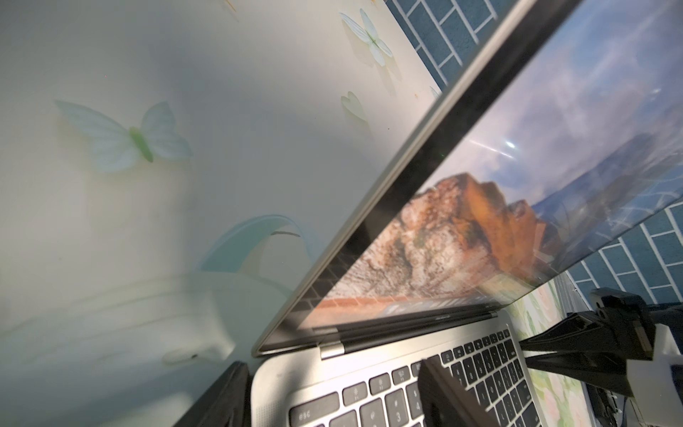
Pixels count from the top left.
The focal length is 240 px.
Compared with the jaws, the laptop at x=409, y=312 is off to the right.
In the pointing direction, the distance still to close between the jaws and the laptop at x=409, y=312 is 37 mm.
